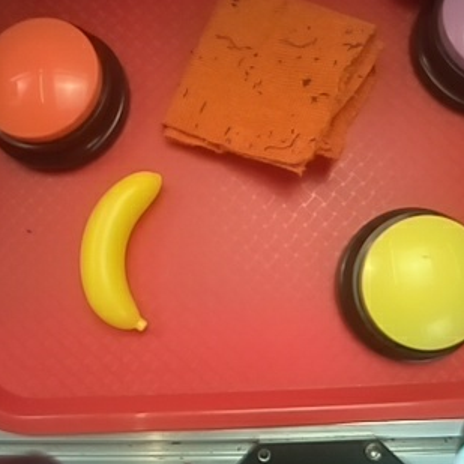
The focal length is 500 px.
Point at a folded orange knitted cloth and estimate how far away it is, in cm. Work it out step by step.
Position in the image: (272, 75)
Edge pixels: (192, 53), (356, 112)
Span in pixels = √((356 - 192)² + (112 - 53)²) = 174 px
Actual span ≈ 10.1 cm
Depth = focal length · actual span / span in pixels = 500 · 10.1 / 174 = 29.0 cm
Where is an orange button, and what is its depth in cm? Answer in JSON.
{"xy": [44, 84], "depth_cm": 26.4}
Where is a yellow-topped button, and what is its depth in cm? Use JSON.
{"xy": [425, 278], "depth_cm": 25.9}
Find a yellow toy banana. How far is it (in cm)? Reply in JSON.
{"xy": [114, 251], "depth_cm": 27.1}
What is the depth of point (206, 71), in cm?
27.8
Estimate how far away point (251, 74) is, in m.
0.275
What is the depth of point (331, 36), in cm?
26.8
